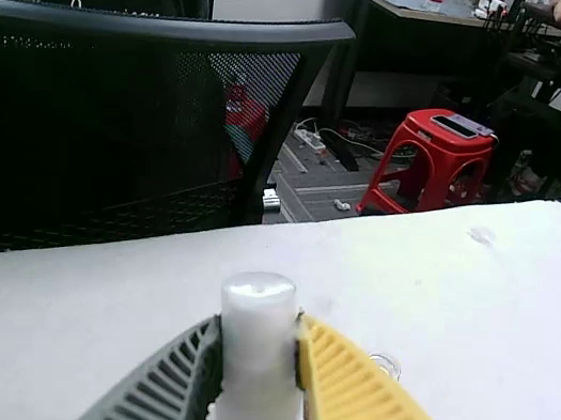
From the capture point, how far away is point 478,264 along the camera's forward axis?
511 mm

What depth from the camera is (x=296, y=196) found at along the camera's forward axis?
183.3cm

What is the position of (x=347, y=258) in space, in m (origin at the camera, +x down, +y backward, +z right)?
(0.048, -0.476, 0.067)

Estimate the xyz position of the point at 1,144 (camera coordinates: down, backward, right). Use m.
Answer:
(-0.063, -0.469, -0.270)

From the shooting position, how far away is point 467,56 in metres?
2.308

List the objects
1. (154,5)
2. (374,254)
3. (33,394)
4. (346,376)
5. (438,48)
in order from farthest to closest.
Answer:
(438,48), (154,5), (374,254), (33,394), (346,376)

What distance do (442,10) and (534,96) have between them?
0.459 m

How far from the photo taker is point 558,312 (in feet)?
1.542

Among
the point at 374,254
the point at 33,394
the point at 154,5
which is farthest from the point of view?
the point at 154,5

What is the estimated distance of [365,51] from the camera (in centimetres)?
214.6

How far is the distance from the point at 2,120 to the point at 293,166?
1.599 meters

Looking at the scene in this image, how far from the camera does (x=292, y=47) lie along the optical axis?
0.436 m

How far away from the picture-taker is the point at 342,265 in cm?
46.6

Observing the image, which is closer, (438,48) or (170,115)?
(170,115)

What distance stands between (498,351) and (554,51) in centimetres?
175.5

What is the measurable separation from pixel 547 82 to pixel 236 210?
4.854ft

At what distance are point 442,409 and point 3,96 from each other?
439 millimetres

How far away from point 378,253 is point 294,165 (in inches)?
60.71

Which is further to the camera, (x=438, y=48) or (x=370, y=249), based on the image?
(x=438, y=48)

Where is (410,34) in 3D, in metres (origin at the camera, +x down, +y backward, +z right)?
(-0.768, -2.163, 0.572)

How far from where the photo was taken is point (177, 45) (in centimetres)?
38.0

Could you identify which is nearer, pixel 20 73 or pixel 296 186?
pixel 20 73

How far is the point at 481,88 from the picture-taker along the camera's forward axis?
2.100m
